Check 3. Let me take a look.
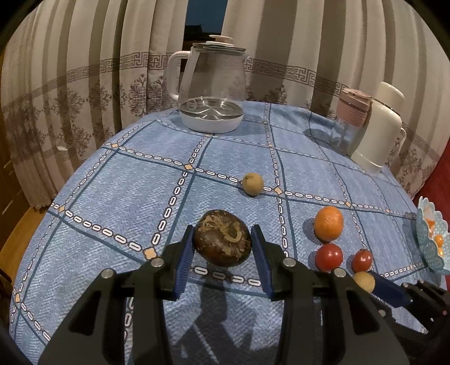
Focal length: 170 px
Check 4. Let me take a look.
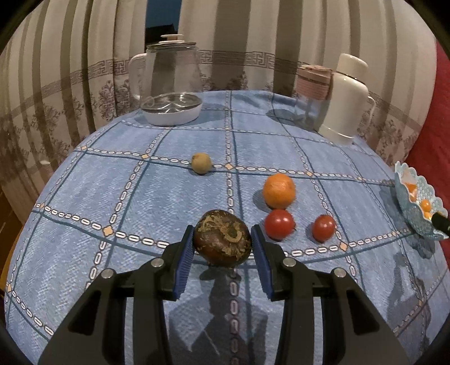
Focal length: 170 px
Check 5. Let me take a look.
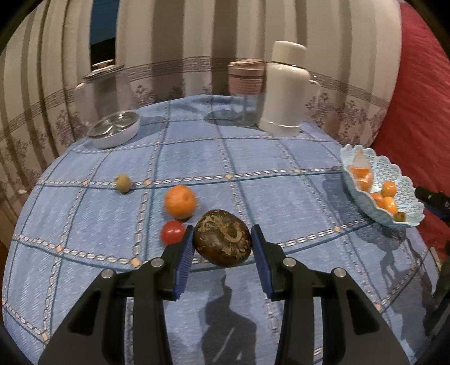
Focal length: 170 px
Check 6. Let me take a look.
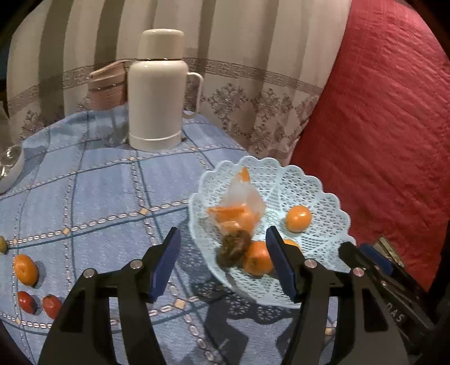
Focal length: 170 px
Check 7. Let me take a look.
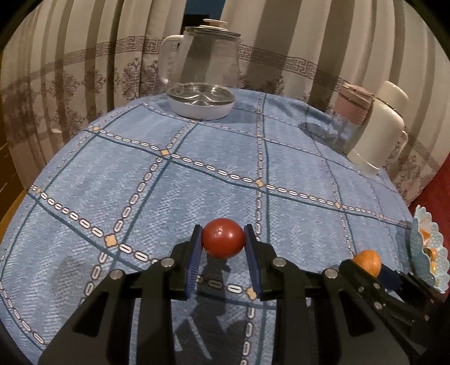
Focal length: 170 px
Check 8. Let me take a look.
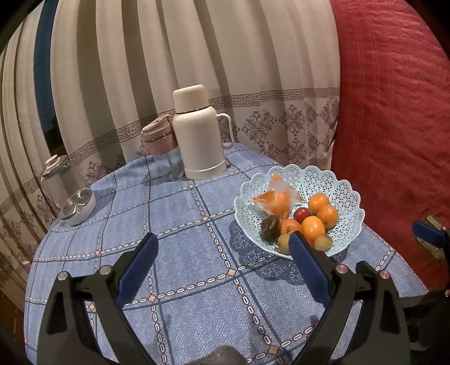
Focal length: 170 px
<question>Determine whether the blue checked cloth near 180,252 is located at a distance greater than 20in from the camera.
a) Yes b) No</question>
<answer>b) No</answer>
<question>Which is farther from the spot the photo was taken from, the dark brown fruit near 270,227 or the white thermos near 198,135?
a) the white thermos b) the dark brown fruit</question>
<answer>a) the white thermos</answer>
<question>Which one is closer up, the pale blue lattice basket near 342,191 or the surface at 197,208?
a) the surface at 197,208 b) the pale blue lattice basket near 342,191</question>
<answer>b) the pale blue lattice basket near 342,191</answer>
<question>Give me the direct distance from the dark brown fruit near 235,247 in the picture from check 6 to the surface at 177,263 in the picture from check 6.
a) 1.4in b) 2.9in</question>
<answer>b) 2.9in</answer>
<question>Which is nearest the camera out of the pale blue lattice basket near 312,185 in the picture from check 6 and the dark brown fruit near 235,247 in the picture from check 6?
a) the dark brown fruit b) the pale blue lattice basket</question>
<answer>a) the dark brown fruit</answer>
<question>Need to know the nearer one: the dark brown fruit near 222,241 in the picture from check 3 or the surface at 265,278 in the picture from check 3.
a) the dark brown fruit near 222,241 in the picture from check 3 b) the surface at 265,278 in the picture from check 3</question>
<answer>b) the surface at 265,278 in the picture from check 3</answer>
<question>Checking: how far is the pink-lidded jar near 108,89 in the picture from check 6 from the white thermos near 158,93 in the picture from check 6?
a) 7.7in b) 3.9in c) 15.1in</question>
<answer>b) 3.9in</answer>
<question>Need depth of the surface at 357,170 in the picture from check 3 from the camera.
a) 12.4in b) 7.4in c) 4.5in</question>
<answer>a) 12.4in</answer>
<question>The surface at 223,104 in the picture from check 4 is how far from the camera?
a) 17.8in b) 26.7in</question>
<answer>a) 17.8in</answer>
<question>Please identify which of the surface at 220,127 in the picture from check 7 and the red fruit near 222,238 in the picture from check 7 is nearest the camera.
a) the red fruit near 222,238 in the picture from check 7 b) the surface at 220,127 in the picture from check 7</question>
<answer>a) the red fruit near 222,238 in the picture from check 7</answer>
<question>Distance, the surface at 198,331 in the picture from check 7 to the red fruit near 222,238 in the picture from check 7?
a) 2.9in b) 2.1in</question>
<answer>a) 2.9in</answer>
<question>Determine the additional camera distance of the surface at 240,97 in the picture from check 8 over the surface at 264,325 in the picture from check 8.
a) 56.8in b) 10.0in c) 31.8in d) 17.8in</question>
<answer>d) 17.8in</answer>
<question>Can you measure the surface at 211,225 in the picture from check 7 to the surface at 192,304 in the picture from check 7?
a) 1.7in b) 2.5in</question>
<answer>b) 2.5in</answer>
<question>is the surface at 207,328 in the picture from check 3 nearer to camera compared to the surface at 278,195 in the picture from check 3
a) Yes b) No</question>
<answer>a) Yes</answer>
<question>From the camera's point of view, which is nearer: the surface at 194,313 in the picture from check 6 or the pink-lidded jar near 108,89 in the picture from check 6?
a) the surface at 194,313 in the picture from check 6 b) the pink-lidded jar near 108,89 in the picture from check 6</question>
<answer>a) the surface at 194,313 in the picture from check 6</answer>
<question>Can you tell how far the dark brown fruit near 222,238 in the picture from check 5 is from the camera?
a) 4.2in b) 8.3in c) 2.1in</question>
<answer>a) 4.2in</answer>
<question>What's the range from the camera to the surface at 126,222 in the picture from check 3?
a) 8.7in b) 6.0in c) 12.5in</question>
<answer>b) 6.0in</answer>
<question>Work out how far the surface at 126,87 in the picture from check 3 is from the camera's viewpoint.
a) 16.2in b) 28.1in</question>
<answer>a) 16.2in</answer>
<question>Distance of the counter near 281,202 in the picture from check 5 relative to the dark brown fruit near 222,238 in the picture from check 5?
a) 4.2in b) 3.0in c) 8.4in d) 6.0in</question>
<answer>d) 6.0in</answer>
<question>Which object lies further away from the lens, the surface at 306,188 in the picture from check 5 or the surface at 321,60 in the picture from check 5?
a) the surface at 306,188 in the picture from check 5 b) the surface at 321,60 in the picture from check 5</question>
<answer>b) the surface at 321,60 in the picture from check 5</answer>
